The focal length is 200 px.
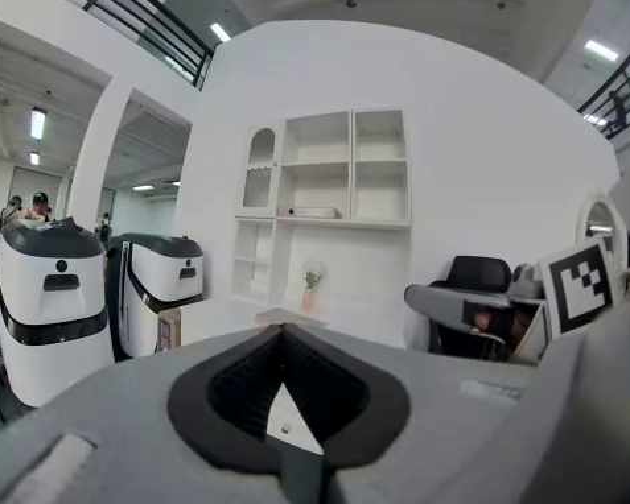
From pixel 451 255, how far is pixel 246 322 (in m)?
1.132

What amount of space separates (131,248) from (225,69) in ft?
7.130

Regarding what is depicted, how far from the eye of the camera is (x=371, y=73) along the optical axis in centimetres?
112.7

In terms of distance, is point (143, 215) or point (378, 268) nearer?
point (378, 268)

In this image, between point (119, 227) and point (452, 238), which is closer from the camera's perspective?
point (452, 238)

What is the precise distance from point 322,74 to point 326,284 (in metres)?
1.602

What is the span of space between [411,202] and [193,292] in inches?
58.96

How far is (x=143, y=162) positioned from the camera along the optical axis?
10.078 feet

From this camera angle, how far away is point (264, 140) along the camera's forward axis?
1101 millimetres

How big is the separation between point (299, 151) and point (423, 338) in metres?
1.428

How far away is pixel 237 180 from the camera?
1455 millimetres

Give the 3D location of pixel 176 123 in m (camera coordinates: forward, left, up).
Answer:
(1.616, 1.528, 1.428)

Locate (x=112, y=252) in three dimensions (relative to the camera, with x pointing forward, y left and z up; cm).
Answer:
(98.2, 139.2, -5.0)

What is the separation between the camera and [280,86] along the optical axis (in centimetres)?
133.6

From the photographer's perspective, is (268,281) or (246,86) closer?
(268,281)

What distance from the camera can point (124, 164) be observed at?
9.879ft

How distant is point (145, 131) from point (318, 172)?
9.443ft

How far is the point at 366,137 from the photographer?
117.3 centimetres

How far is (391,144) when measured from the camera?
3.709ft

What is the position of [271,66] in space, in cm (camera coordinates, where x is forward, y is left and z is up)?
(136.8, 35.6, 173.2)

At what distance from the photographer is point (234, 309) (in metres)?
0.998
